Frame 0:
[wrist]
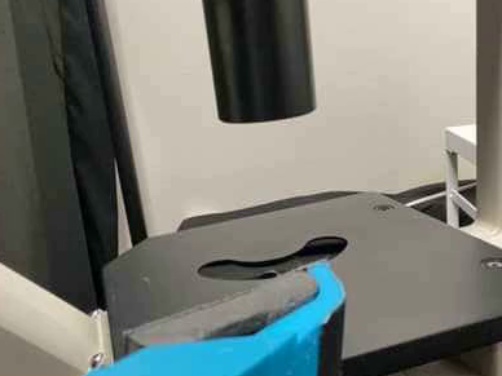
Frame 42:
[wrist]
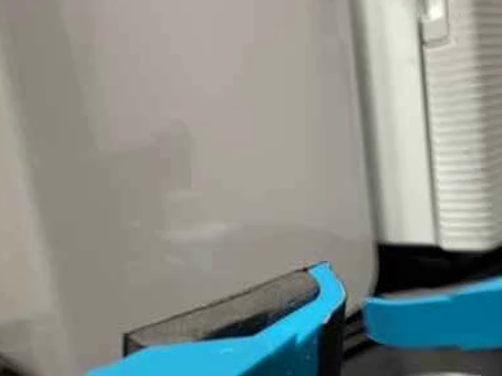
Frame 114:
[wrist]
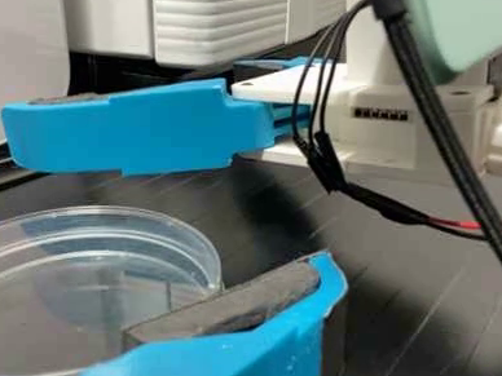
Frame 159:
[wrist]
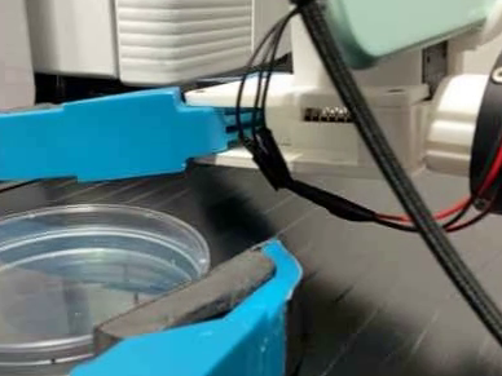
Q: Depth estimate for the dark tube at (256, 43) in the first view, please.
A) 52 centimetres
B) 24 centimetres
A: B
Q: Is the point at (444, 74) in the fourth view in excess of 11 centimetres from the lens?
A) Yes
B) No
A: A
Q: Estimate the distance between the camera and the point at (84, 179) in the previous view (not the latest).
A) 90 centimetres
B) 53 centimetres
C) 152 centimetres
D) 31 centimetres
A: D
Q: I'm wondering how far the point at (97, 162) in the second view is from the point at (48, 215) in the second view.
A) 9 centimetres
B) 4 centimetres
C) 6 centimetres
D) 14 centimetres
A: B
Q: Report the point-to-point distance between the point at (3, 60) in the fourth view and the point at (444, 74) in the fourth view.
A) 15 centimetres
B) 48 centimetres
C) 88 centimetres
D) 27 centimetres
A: D
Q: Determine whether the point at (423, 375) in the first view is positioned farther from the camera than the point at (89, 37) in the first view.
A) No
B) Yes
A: A
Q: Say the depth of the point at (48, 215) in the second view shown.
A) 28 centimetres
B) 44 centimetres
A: A
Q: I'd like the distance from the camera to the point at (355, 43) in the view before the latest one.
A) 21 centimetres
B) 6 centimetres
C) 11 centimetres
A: A
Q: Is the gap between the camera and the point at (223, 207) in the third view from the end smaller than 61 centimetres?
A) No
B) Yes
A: B
